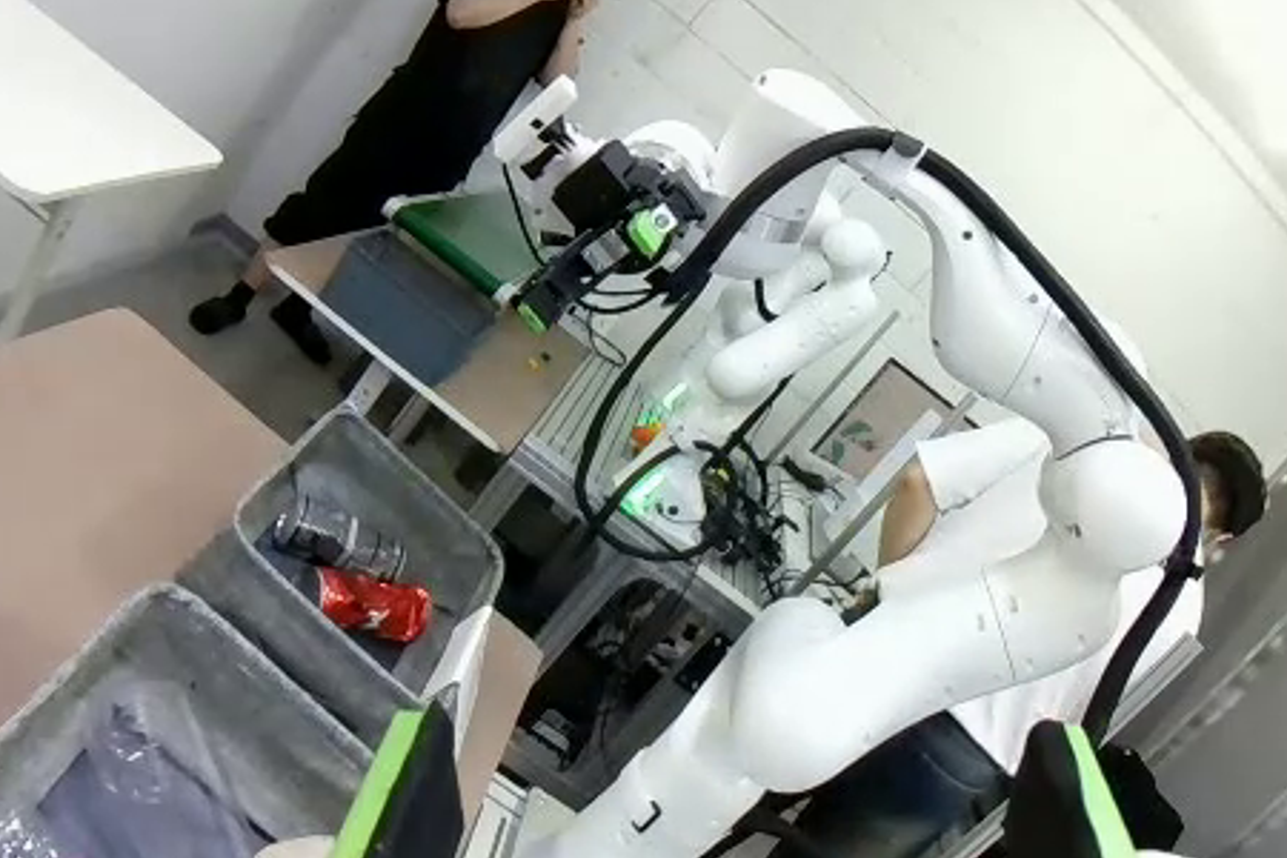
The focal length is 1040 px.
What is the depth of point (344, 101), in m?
3.351
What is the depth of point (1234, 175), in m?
3.348
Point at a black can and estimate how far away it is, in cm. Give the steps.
Position in the image: (313, 530)
Opposite edges: (282, 517), (404, 565)
Size in pixels = √((404 - 282)² + (565 - 517)²) = 131 px
Actual size ≈ 12.6 cm
Depth = focal length × actual size / size in pixels = 1040 × 12.6 / 131 = 100.0 cm
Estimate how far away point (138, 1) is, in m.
1.982
